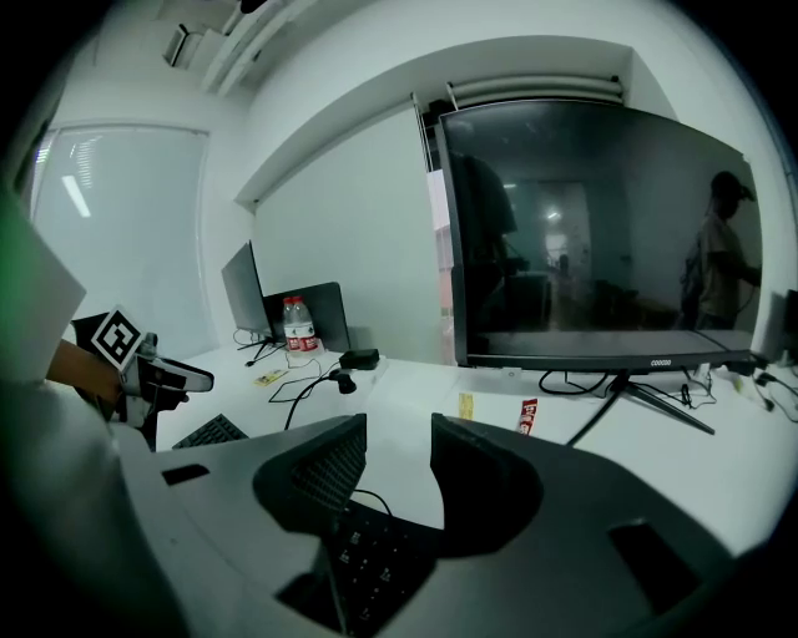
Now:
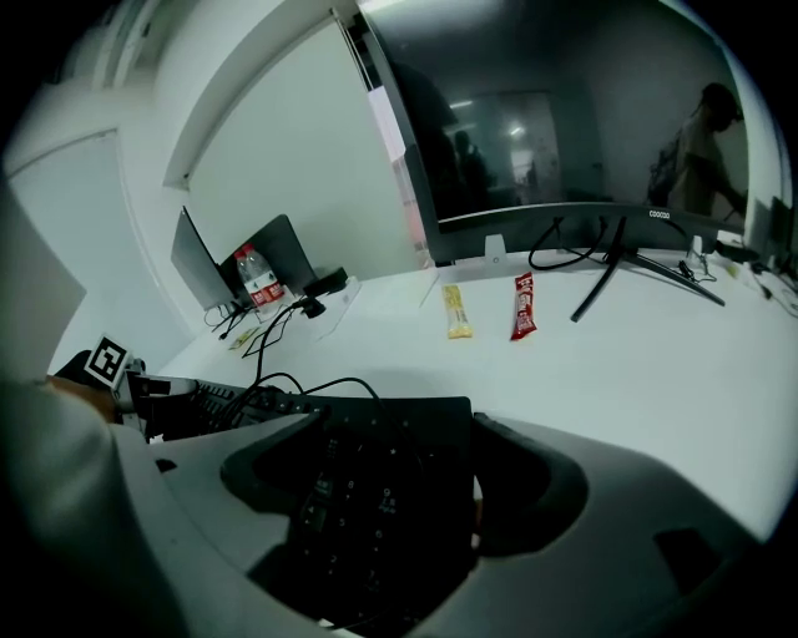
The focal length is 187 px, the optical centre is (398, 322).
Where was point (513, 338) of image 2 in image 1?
hidden
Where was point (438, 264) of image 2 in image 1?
[460, 365]
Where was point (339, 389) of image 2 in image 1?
hidden
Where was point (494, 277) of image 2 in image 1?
[506, 393]
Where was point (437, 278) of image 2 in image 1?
[456, 380]
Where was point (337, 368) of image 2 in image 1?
hidden
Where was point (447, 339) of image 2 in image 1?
hidden
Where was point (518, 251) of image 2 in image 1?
[532, 369]
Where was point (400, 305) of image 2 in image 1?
[420, 403]
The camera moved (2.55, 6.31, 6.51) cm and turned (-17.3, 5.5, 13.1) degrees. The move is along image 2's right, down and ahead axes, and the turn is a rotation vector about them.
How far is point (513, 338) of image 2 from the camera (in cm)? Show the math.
Same point in image 1: hidden, so can't triangulate
Depth by eye: about 16.9 cm
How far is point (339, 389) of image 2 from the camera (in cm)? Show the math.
Same point in image 1: hidden, so can't triangulate
Depth by eye: about 18.6 cm
